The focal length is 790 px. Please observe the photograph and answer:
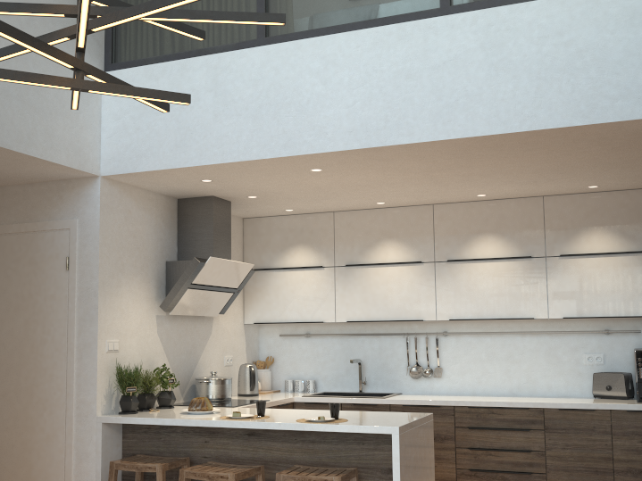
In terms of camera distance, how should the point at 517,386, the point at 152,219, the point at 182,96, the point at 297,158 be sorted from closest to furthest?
the point at 182,96 < the point at 297,158 < the point at 152,219 < the point at 517,386

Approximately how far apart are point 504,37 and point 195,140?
1.93 meters

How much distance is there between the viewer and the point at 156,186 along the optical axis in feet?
18.1

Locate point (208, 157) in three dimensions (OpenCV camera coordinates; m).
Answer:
(-0.70, -0.51, 4.88)

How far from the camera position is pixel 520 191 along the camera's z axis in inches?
235

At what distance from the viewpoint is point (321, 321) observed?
671 centimetres

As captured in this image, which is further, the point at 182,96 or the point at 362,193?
the point at 362,193

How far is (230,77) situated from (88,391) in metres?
2.19

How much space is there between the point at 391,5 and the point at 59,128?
6.97 feet

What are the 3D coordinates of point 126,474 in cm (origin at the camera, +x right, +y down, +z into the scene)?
(-127, 153, 510)

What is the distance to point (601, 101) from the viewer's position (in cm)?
408

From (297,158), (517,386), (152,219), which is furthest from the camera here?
(517,386)

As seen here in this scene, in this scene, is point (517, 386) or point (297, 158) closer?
point (297, 158)

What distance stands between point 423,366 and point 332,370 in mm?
819

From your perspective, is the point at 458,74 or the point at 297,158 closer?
the point at 458,74

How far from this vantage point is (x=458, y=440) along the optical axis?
19.5 ft

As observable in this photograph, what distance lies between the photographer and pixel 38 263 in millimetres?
5265

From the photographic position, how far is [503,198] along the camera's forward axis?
6.27 meters

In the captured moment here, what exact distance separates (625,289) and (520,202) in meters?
1.01

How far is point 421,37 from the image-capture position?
446 centimetres

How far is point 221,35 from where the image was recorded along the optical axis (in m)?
4.99

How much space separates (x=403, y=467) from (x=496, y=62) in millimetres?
2246

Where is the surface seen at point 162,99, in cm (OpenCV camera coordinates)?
(-43, -38, 215)
